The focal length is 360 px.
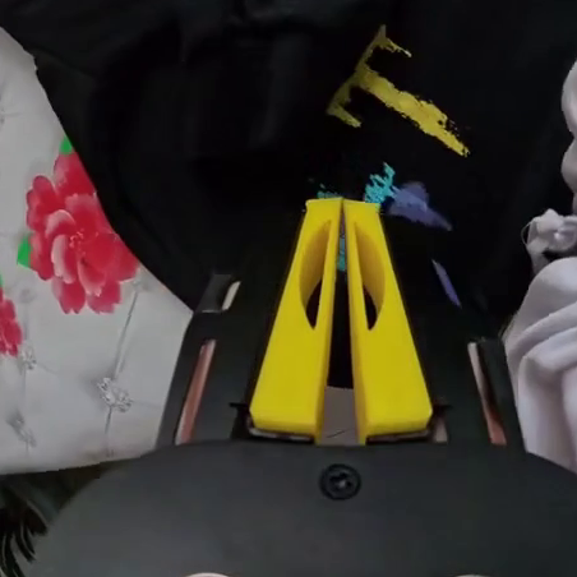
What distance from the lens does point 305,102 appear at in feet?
0.482

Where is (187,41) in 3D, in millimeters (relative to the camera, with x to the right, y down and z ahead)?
(-53, -113, 142)

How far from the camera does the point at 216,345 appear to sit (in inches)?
3.15

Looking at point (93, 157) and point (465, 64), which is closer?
point (465, 64)

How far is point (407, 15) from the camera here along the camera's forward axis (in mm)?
142

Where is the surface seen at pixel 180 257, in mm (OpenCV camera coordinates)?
(-61, -16, 201)

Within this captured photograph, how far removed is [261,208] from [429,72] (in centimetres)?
11.4

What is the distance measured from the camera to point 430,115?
15.4cm

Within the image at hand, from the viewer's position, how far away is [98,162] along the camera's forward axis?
0.193 metres

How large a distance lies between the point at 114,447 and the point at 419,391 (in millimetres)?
306

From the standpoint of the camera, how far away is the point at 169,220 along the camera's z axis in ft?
0.651

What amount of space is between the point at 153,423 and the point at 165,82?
9.35 inches

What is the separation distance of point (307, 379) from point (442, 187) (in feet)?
0.436

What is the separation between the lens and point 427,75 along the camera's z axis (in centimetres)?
14.9

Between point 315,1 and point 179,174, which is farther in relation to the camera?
point 179,174

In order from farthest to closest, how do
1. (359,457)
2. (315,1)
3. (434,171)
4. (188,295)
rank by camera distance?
1. (188,295)
2. (434,171)
3. (315,1)
4. (359,457)

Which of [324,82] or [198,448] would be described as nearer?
[198,448]

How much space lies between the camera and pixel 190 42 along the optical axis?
0.141 m

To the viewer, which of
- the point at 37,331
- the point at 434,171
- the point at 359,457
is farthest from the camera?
the point at 37,331

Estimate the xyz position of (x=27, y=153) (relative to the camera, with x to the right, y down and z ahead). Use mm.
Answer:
(-209, -90, 231)

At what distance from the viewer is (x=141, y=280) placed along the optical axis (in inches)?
9.07

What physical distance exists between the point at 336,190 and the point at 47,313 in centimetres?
24.7

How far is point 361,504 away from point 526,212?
0.171 metres
